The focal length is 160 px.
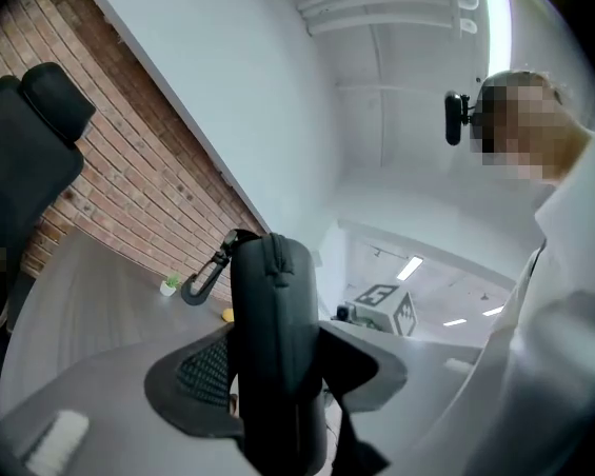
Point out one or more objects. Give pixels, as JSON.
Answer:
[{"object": "black clip", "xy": [200, 282]}, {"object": "case", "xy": [274, 338]}]

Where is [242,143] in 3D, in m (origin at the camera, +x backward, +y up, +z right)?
(-0.763, 0.517, -0.285)

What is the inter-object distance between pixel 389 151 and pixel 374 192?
69.1 cm

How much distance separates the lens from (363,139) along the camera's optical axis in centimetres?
187.9

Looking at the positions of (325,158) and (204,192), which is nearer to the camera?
(204,192)

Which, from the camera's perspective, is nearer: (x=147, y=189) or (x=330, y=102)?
(x=147, y=189)

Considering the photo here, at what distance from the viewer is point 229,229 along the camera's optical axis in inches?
39.92

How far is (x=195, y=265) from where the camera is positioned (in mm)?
857

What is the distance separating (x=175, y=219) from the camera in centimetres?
68.7

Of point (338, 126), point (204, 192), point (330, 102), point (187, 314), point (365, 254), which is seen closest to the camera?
point (187, 314)

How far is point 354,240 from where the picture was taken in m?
3.73

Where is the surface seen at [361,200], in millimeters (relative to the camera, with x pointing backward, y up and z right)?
(-1896, 460, 790)

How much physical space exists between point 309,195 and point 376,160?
1304 mm

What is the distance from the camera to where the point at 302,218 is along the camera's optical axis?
156.7cm

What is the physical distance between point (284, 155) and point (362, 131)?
54.63 inches

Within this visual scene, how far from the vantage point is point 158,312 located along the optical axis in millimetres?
382

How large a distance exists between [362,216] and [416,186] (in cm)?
86.0

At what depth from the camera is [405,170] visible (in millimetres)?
1952
